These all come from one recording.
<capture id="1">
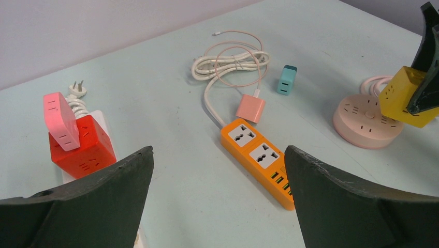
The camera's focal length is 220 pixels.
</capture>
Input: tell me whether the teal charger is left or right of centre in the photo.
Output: right
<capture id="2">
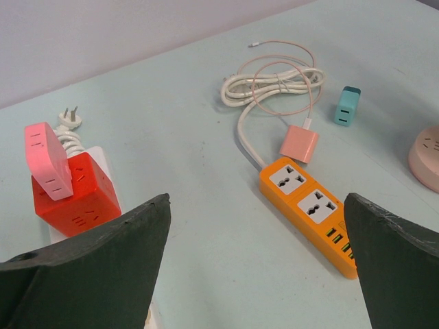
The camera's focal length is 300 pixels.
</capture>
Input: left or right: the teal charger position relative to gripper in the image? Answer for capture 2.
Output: right
